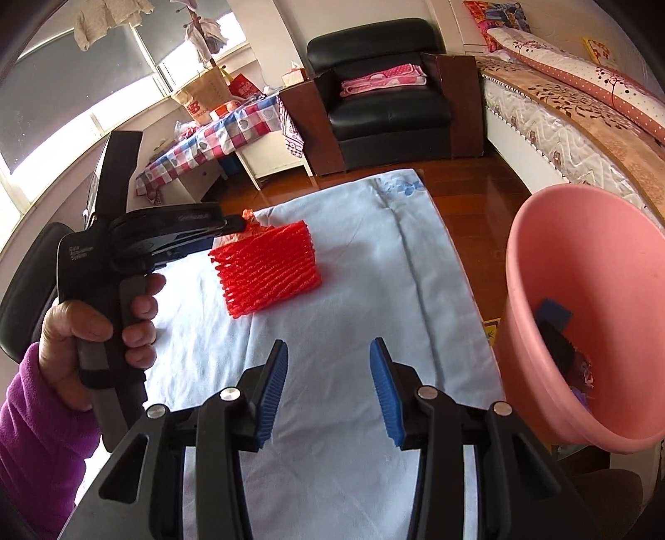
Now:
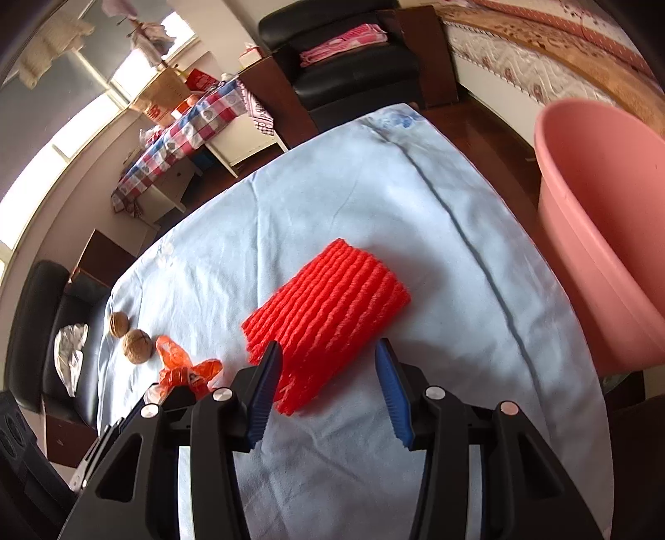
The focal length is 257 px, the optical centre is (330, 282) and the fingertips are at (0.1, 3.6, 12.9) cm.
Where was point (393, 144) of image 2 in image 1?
[390, 211]
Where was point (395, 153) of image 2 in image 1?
[389, 219]
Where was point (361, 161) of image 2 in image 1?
[360, 221]
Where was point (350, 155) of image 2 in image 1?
[353, 212]
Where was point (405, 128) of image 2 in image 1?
[406, 196]
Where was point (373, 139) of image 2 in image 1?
[374, 202]
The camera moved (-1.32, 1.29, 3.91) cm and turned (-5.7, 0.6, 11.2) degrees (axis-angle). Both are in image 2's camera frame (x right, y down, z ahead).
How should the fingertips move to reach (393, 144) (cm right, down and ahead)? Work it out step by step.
Match in image 1: (390, 211)
Lens distortion: too large to triangulate
Depth by eye ≈ 17.6 cm
Right of the camera ≈ 4.9 cm
Down from the camera ≈ -10.8 cm
Offset = (right, down, depth) - fingertips = (4.9, -10.8, 17.6) - (0.1, 3.6, 12.9) = (4.8, -14.4, 4.7) cm
Would the fingertips close on that exact spot? no
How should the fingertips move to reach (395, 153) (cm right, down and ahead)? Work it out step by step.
Match in image 1: (389, 219)
Lens distortion: too large to triangulate
Depth by eye ≈ 17.1 cm
Right of the camera ≈ 4.9 cm
Down from the camera ≈ -9.7 cm
Offset = (right, down, depth) - fingertips = (4.9, -9.7, 17.1) - (0.1, 3.6, 12.9) = (4.8, -13.3, 4.2) cm
Would the fingertips close on that exact spot? no
